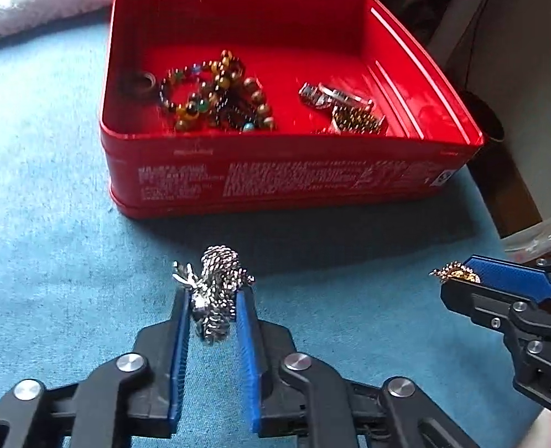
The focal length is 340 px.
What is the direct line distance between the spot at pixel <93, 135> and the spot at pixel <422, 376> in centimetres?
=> 26.8 cm
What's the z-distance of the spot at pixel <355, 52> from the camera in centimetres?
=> 33.5 cm
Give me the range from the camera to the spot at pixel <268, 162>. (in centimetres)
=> 16.5 cm
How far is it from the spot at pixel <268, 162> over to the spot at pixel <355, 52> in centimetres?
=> 25.0 cm
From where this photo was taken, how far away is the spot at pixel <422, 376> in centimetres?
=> 18.4 cm
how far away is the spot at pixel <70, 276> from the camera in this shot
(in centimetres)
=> 15.6 cm
